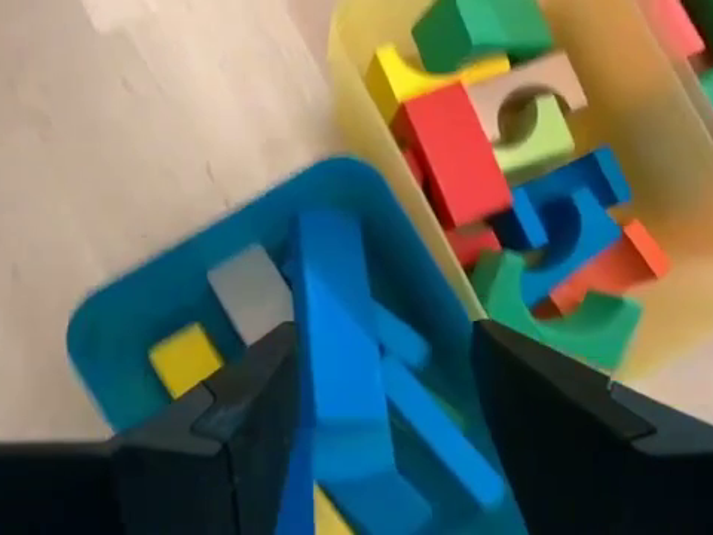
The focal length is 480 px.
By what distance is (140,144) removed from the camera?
23.1 cm

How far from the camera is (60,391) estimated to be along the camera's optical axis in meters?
0.213

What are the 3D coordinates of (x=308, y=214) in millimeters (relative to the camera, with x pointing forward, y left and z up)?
(201, 20, 22)

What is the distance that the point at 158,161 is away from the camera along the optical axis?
0.231 metres

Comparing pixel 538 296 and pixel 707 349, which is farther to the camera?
pixel 707 349

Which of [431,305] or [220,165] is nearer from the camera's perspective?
[431,305]

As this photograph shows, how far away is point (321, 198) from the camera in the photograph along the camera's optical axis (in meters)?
0.198

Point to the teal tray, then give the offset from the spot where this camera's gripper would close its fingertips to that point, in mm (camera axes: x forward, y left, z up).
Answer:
[124,335], offset (81, 100, -9)

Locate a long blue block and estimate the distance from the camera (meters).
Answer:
(336, 370), 0.181 meters

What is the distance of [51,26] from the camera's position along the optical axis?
230 millimetres

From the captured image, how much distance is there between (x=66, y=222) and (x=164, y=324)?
69mm

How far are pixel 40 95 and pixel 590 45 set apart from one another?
264mm

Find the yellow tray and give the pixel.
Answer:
(360,67)

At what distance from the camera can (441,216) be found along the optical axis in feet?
0.710

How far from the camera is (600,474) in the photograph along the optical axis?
64 mm

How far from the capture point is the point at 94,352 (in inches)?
6.60

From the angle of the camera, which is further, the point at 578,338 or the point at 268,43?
the point at 268,43

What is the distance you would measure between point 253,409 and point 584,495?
0.157 ft

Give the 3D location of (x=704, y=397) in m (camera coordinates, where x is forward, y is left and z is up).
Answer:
(0.265, -0.187, -0.070)

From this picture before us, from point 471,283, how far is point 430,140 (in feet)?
0.210
